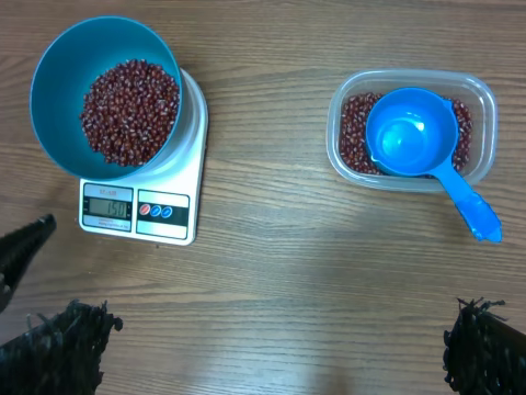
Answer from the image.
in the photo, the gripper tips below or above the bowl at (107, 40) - Below.
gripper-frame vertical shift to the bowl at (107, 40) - 6.6 centimetres up.
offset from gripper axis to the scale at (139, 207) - 17.7 centimetres to the left, 12.4 centimetres down.
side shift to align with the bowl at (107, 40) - 19.2 centimetres to the left.
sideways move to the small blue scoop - 14.1 centimetres to the right.
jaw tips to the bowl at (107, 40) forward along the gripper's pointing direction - 34.7 centimetres.
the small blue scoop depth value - 38.9 centimetres.
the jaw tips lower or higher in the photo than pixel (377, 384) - Higher.
